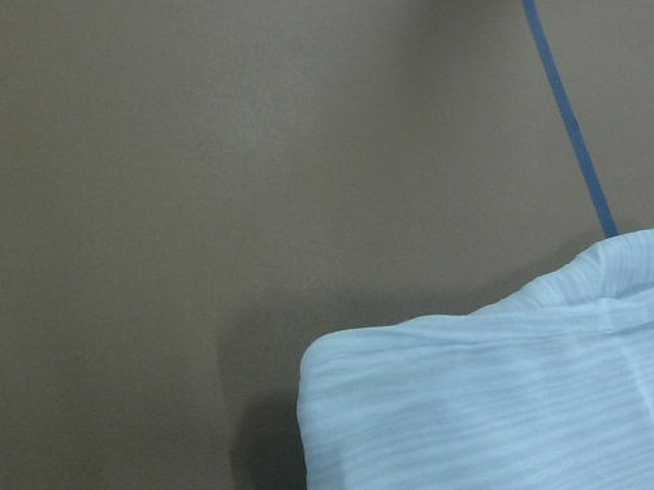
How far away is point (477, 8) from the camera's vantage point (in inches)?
13.53

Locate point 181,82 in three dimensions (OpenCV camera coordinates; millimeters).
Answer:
(-59, -66, 243)

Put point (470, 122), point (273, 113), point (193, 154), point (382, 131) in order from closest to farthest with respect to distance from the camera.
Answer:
point (193, 154) < point (273, 113) < point (382, 131) < point (470, 122)

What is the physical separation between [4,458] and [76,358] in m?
0.033

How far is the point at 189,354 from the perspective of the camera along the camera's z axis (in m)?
0.202

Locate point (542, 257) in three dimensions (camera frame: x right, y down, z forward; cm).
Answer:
(10.1, 0.6, 28.7)

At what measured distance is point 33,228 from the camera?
0.197m

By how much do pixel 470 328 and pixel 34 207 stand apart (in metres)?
0.155

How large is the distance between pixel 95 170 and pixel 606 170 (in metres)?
0.262

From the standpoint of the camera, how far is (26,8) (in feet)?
0.748

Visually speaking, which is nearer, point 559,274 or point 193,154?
point 193,154

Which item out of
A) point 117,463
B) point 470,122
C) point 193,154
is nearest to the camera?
point 117,463

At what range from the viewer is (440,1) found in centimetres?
33.2

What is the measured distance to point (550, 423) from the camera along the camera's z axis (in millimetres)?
229

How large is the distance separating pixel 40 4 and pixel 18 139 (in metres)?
0.063

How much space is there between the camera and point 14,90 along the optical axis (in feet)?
0.700

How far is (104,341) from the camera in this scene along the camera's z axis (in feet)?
0.631

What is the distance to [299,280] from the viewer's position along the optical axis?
23.0 centimetres

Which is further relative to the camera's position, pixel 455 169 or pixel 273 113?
pixel 455 169

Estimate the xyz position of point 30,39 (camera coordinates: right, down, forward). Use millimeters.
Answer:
(-113, -78, 224)

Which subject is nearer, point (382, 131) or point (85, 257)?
point (85, 257)

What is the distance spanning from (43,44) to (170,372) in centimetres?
13.4

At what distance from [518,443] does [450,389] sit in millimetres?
35
